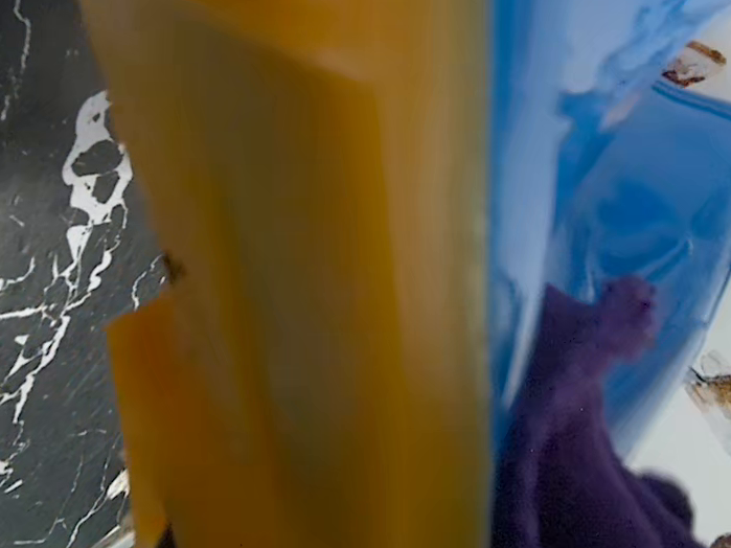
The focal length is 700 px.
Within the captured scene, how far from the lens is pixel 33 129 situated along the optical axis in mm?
174

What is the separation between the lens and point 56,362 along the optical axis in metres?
0.230

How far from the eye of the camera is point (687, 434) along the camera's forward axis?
2.450ft

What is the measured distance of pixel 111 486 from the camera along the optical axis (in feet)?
0.981

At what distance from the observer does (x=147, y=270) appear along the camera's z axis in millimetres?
244

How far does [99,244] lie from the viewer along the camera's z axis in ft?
0.714
